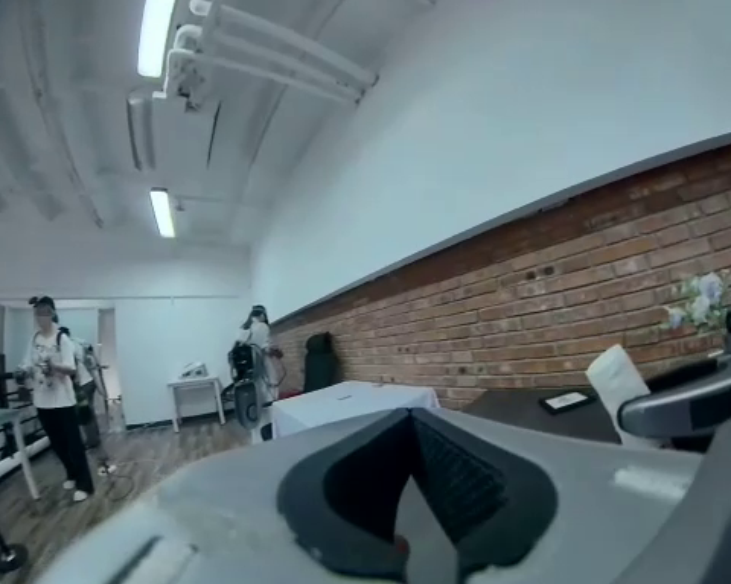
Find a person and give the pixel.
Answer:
(55, 384)

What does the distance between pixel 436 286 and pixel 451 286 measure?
0.09 metres

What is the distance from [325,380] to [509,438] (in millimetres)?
1766

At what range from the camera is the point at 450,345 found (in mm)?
1003

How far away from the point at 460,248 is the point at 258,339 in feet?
6.33

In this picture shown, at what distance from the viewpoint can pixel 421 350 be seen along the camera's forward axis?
3.750ft

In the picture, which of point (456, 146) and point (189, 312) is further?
point (189, 312)

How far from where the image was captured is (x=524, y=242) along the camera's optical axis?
73.4cm

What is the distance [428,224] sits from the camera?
946 millimetres

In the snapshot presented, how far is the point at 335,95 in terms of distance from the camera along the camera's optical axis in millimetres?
1348

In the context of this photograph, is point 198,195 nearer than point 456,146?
No

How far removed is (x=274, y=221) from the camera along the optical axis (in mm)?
2809

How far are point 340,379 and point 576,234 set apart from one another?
1.76 metres

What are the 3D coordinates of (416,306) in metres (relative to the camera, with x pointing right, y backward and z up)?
(0.264, -1.172, -0.077)

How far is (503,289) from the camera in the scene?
80.7 centimetres

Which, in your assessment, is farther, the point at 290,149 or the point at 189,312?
the point at 189,312

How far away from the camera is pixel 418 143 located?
0.98m

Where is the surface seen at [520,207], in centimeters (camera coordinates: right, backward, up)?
(51.1, -63.7, 28.9)
